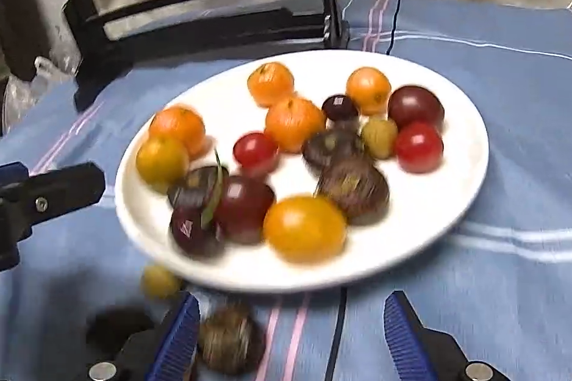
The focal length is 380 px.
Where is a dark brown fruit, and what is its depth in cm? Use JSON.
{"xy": [350, 182], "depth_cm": 20.3}
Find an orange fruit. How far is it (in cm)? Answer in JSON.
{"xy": [272, 83], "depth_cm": 31.0}
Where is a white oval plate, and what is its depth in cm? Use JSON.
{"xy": [428, 204], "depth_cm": 21.2}
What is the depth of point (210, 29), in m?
0.408
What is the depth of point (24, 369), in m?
0.176
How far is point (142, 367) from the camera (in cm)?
7.6
